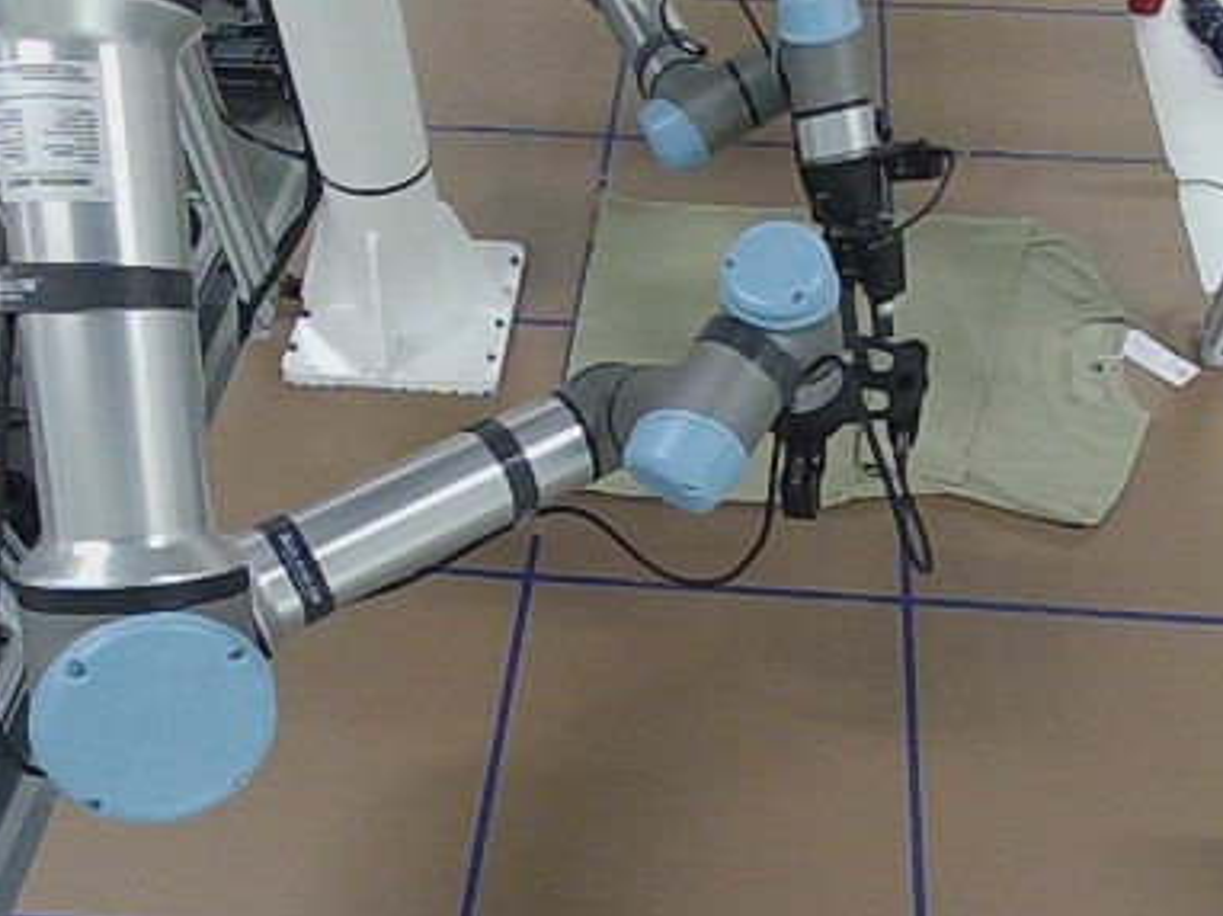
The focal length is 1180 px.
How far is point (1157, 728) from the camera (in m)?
1.151
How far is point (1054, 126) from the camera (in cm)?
173.5
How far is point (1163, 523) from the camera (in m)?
1.300
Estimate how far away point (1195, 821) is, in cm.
109.0
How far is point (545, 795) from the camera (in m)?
1.107
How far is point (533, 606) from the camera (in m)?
1.231
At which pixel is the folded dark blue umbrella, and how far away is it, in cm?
(1208, 20), 203.9 cm
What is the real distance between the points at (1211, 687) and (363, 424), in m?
0.967
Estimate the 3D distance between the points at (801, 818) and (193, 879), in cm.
55.1
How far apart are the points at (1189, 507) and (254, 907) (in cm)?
104.6
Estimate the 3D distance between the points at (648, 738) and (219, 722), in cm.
56.6
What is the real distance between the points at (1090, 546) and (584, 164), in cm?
90.0
